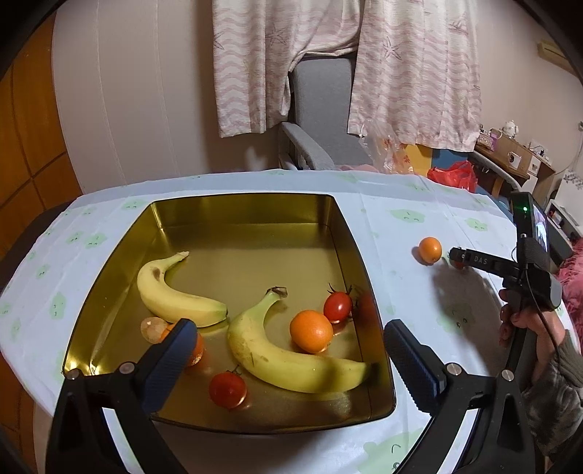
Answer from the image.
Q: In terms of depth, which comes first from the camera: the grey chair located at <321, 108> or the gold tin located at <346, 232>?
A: gold tin
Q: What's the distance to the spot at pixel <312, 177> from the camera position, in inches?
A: 17.8
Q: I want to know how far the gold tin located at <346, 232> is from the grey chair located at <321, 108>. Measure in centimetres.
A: 84.2
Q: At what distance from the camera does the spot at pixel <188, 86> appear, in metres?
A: 0.827
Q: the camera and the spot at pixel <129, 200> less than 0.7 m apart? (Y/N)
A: Y
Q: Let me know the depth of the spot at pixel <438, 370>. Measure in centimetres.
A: 6.1
